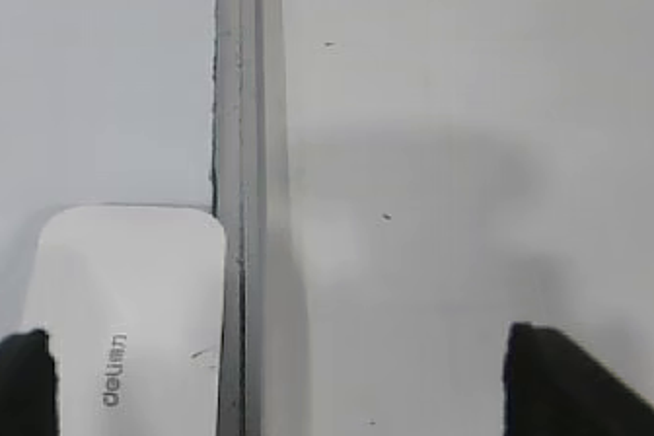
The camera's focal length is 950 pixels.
The gap from the gripper tips to the white eraser is around 17.3 centimetres.
